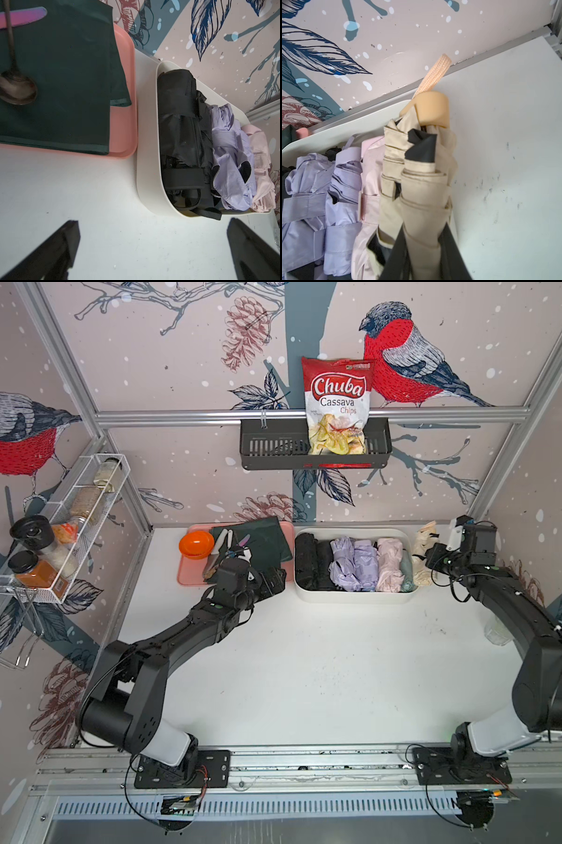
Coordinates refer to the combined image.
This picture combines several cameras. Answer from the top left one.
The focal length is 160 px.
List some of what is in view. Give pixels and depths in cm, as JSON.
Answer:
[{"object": "cream-white storage box", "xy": [146, 170], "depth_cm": 22.8}]

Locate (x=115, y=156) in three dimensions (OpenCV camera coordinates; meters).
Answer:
(-0.035, 0.023, 0.245)

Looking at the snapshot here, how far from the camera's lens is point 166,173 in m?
0.192

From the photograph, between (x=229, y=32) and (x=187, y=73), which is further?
(x=229, y=32)

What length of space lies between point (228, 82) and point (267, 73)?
14.1 cm

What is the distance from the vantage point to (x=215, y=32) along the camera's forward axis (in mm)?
396

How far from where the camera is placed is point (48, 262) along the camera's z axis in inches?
2.89

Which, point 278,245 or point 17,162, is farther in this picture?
point 278,245

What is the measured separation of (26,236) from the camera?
173mm

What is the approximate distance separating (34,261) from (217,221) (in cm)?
37.2

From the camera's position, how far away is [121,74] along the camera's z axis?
0.963 feet

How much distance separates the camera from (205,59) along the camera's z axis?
46.5 cm

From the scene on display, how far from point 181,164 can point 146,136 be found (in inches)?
2.82

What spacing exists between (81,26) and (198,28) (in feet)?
0.939

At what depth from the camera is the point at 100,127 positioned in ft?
0.785

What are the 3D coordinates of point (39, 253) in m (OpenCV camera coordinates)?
(-0.042, 0.045, 0.073)

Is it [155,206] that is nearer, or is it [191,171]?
[191,171]

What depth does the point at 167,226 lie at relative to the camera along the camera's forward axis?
10.58 inches
